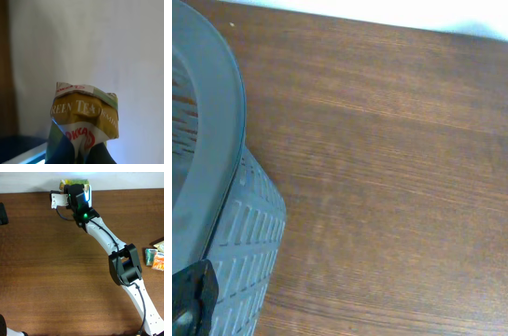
Query: Are my fingertips within 20 centimetres of the basket seen at (222, 112)?
Result: Yes
